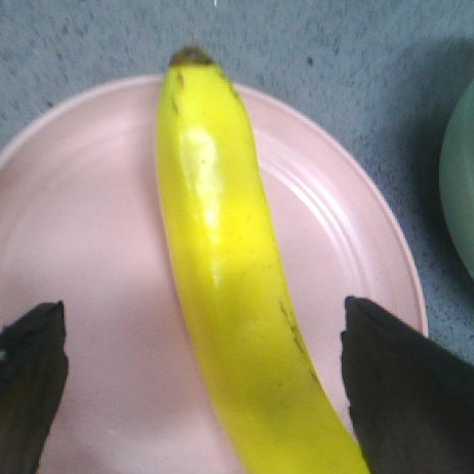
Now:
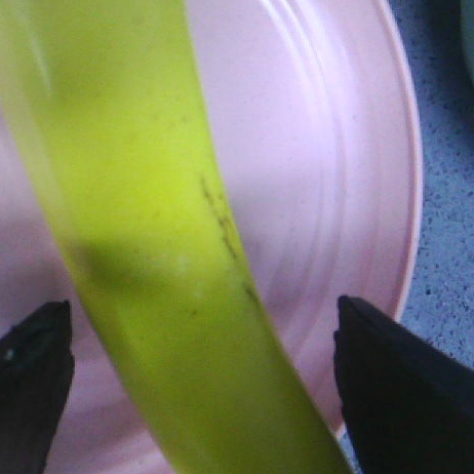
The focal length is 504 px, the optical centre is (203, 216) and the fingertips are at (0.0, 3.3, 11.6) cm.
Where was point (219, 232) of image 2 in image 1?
[291, 334]
